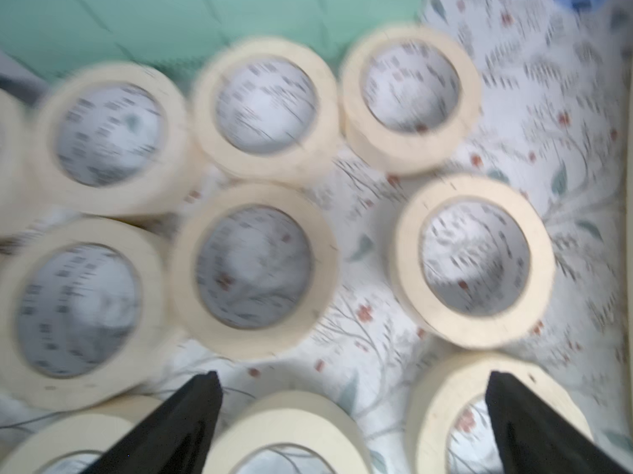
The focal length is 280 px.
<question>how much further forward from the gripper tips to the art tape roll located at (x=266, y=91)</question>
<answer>roughly 225 mm</answer>
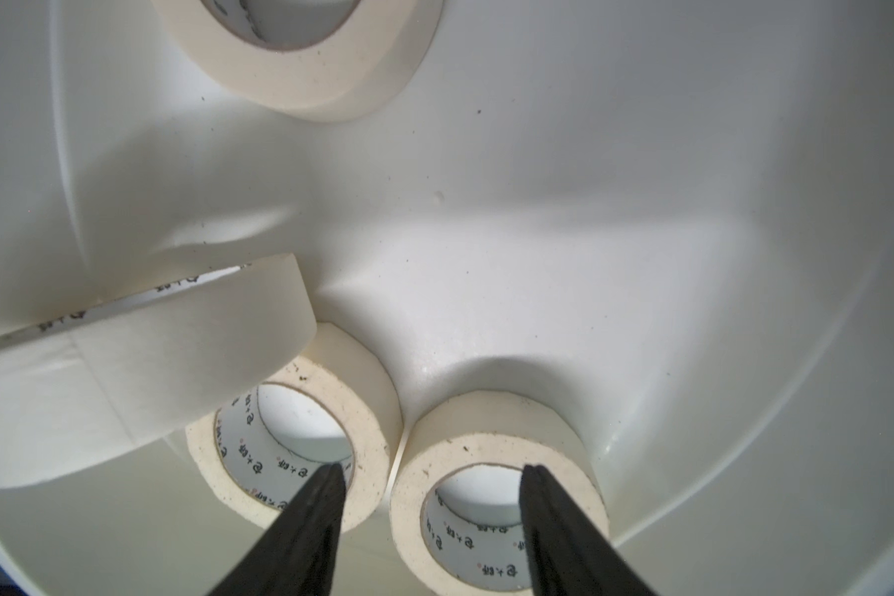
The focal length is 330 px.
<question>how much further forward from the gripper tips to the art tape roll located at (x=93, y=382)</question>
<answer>roughly 15 mm</answer>
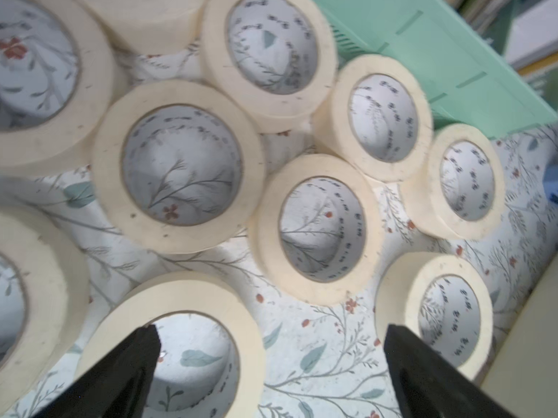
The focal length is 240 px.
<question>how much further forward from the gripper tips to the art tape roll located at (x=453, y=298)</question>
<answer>roughly 127 mm</answer>
